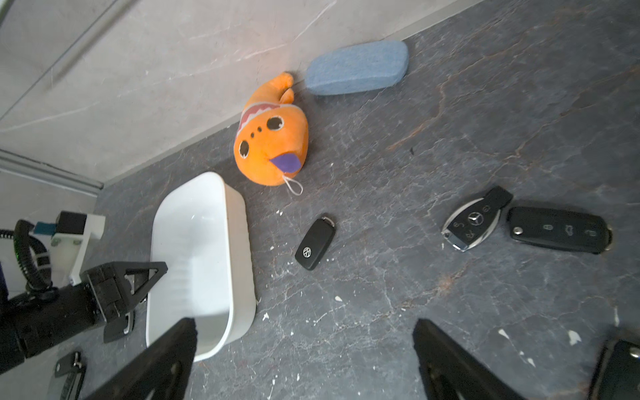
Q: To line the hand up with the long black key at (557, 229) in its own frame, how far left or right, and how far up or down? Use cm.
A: The alignment correction needed for the long black key at (557, 229) in the tool frame is 22.3 cm to the right and 2.4 cm down.
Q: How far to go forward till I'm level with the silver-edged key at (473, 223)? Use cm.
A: That'd be 13.4 cm.
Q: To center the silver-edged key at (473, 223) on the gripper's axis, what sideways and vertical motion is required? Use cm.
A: Go 16.8 cm to the right and 3.5 cm down.
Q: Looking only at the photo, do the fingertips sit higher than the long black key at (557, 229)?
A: No.
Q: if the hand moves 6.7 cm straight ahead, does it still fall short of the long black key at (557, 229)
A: yes
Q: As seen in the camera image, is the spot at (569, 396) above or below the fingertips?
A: In the camera image, the spot at (569, 396) is below the fingertips.
